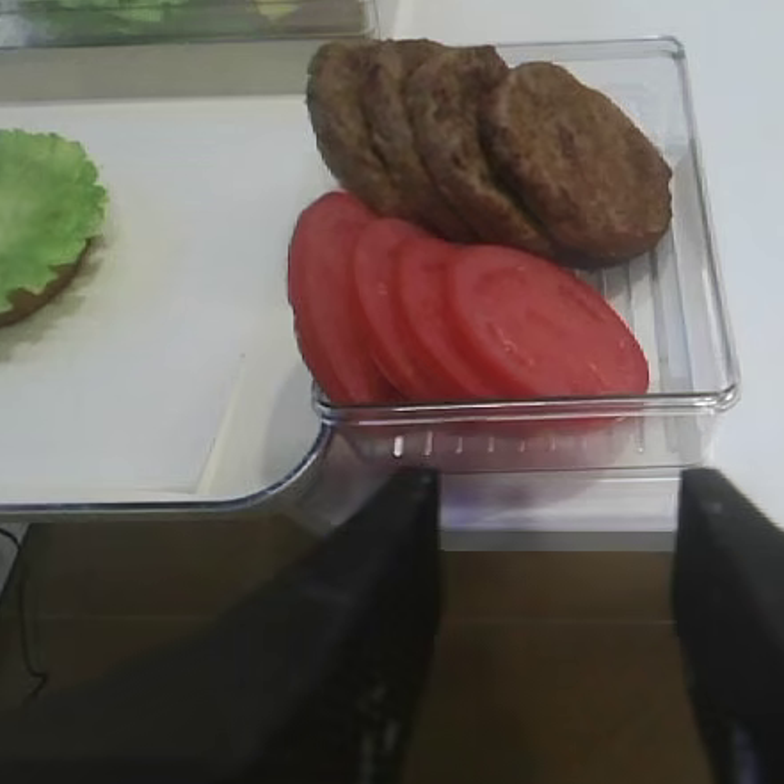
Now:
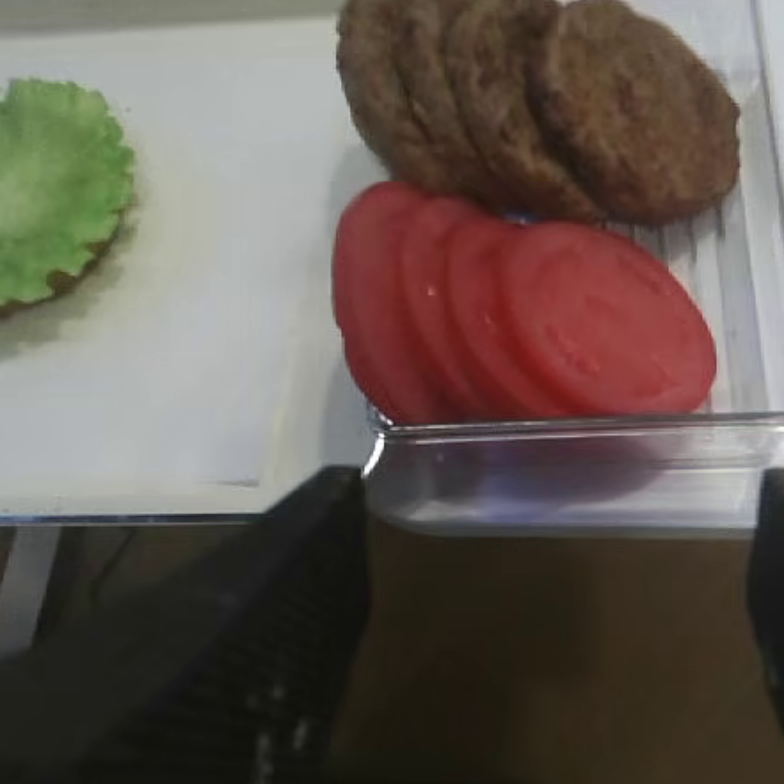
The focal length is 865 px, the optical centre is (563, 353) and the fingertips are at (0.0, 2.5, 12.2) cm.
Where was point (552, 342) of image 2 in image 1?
[494, 338]
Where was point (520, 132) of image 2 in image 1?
[470, 161]
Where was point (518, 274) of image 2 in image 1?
[463, 278]
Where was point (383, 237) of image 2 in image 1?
[337, 238]
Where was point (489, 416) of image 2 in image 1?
[432, 399]
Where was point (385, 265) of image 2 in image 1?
[338, 261]
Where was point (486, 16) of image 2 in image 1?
[444, 66]
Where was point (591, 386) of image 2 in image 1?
[530, 377]
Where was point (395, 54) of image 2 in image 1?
[360, 92]
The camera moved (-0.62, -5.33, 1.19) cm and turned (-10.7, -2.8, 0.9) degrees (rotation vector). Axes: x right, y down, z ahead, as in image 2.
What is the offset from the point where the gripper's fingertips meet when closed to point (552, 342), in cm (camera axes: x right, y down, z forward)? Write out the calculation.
In image 1: (494, 338)
Lens distortion: small
Without the rotation = (494, 338) rotated by (10.7, 2.8, -0.9) degrees = (534, 175)
Parallax in y = 175 - 342 = -167 px
Pixels from centre = 175 - 353 = -178 px
Depth = (focal length * move down - pixels from centre * move ahead) / parallax = (865 * (-5.33) - (-178) * 1.19) / (-167) = (-4610.45 - (-211.82)) / (-167) = -4398.63 / (-167) = 26.3 cm
Right of the camera = (x - centre x) * depth / focal length = (552 - 563) * 26.3 / 865 = -0.3 cm
Down from the camera = (y - centre y) * depth / focal length = (342 - 353) * 26.3 / 865 = -0.3 cm
From the fingertips = (right, down, depth) - fingertips = (-0.3, -0.3, 26.3) - (0.0, 2.5, 12.2) = (-0.3, -2.8, 14.1) cm
Would the fingertips close on that exact spot? no
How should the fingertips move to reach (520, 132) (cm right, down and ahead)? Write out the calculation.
In image 1: (470, 161)
Lens distortion: small
Without the rotation = (470, 161) rotated by (10.7, 2.8, -0.9) degrees = (504, -15)
Parallax in y = -15 - 132 = -147 px
Pixels from centre = -15 - 353 = -368 px
Depth = (focal length * move down - pixels from centre * move ahead) / parallax = (865 * (-5.33) - (-368) * 1.19) / (-147) = (-4610.45 - (-437.92)) / (-147) = -4172.53 / (-147) = 28.4 cm
Right of the camera = (x - centre x) * depth / focal length = (520 - 563) * 28.4 / 865 = -1.4 cm
Down from the camera = (y - centre y) * depth / focal length = (132 - 353) * 28.4 / 865 = -7.3 cm
From the fingertips = (right, down, depth) - fingertips = (-1.4, -7.3, 28.4) - (0.0, 2.5, 12.2) = (-1.4, -9.8, 16.2) cm
Would the fingertips close on that exact spot? no
